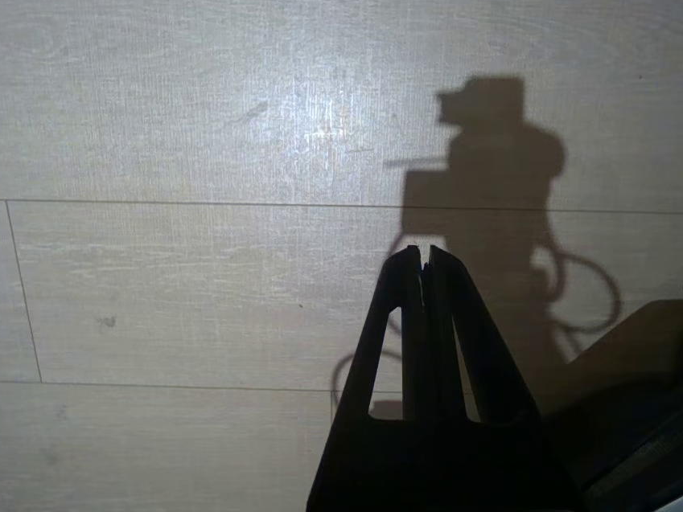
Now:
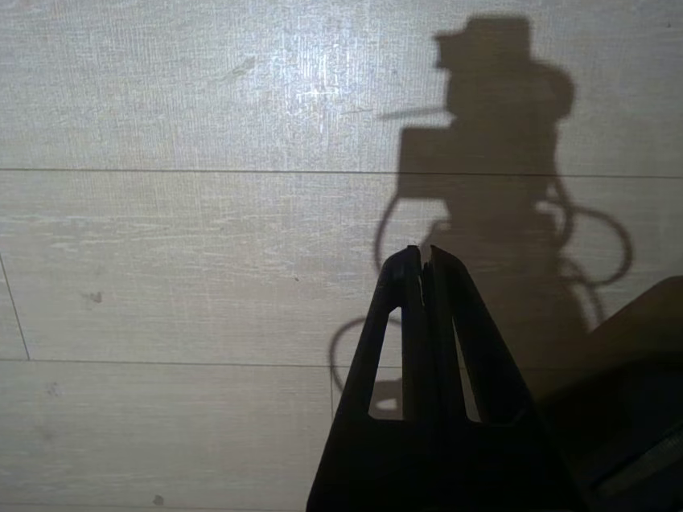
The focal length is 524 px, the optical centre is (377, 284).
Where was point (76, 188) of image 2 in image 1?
[98, 218]
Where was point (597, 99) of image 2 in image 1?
[577, 140]
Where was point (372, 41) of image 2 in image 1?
[374, 88]
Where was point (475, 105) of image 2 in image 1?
[467, 145]
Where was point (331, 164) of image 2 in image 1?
[335, 198]
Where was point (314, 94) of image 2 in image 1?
[320, 134]
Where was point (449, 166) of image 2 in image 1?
[443, 200]
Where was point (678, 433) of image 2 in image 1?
[658, 441]
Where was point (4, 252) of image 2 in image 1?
[25, 278]
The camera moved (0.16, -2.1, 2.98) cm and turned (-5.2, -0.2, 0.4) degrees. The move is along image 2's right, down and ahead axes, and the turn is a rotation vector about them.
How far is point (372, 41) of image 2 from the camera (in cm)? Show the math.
In image 1: (374, 88)
Lens distortion: small
Without the rotation = (374, 88) rotated by (5.2, 0.2, -0.4) degrees = (374, 32)
Parallax in y = 32 - 41 = -9 px, too small to triangulate
Estimated depth ~ 41.6 cm
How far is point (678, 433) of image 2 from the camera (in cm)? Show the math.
In image 1: (658, 441)
Lens distortion: small
Without the rotation = (658, 441) rotated by (5.2, 0.2, -0.4) degrees = (655, 389)
Parallax in y = 389 - 433 = -44 px
Pixels from centre = 389 - 284 = 105 px
Depth = (focal length * move down - pixels from centre * move ahead) / parallax = (524 * (-2.1) - 105 * 2.98) / (-44) = (-1100.4 - 312.9) / (-44) = -1413.3 / (-44) = 32.1 cm
